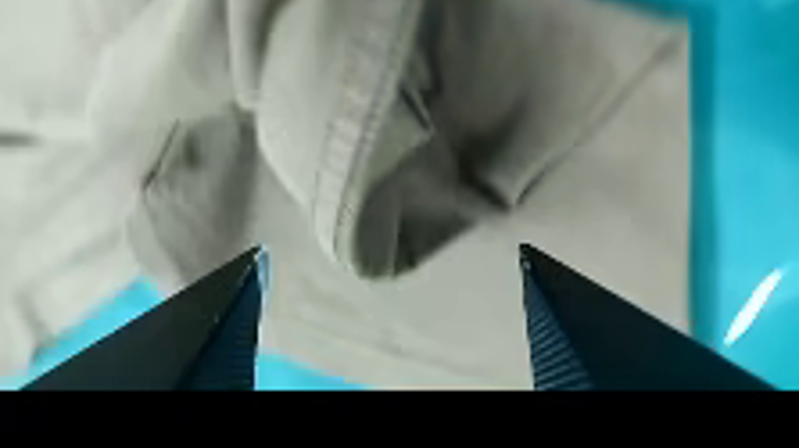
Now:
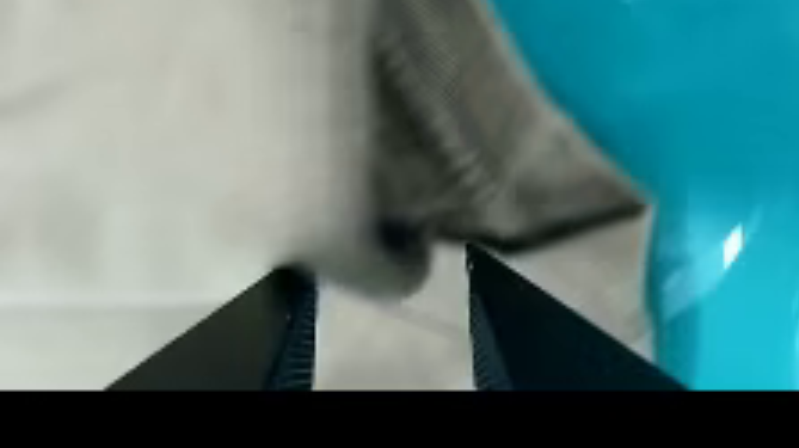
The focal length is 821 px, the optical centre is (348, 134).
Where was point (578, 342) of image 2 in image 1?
on the gripper
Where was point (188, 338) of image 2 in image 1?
on the gripper
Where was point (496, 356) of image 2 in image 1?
on the gripper
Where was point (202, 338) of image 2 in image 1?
on the gripper
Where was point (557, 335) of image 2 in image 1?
on the gripper
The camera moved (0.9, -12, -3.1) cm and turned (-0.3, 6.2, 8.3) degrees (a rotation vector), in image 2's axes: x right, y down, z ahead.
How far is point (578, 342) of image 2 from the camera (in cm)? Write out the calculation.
Same point in image 1: it moves with the camera, so can't triangulate
Depth by eye: about 14.0 cm
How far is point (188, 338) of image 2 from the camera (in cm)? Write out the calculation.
Same point in image 1: it moves with the camera, so can't triangulate
Depth by eye: about 14.5 cm
